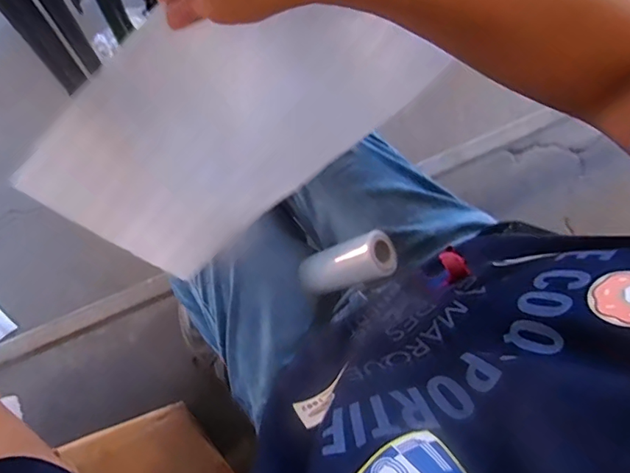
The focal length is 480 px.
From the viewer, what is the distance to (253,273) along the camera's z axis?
52.4cm

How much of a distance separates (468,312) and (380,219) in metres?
0.24

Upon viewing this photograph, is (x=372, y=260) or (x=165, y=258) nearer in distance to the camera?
(x=165, y=258)

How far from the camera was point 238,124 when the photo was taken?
360mm

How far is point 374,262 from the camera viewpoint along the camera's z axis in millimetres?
484

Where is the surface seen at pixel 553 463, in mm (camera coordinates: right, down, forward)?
(85, 81, 180)

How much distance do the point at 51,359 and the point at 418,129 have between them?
842 mm

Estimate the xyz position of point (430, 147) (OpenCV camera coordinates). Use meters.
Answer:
(0.246, -0.191, 1.062)

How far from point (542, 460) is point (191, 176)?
0.29m

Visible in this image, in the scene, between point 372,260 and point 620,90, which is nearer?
point 620,90

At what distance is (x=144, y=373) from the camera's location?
2.754ft

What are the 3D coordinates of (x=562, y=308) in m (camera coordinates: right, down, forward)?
(0.115, 0.033, 0.234)

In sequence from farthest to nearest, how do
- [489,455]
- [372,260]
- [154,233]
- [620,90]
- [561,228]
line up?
1. [561,228]
2. [372,260]
3. [154,233]
4. [620,90]
5. [489,455]

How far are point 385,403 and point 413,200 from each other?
1.032 ft

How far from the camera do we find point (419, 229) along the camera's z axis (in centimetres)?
50.4

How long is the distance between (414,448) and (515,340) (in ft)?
0.28

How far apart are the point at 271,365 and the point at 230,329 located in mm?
60

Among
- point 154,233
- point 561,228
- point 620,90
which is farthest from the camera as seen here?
point 561,228

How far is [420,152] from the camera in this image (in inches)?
42.09

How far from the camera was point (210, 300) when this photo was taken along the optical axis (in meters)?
0.54

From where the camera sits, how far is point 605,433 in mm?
178

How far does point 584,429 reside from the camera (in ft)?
0.60

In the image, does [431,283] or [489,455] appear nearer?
[489,455]
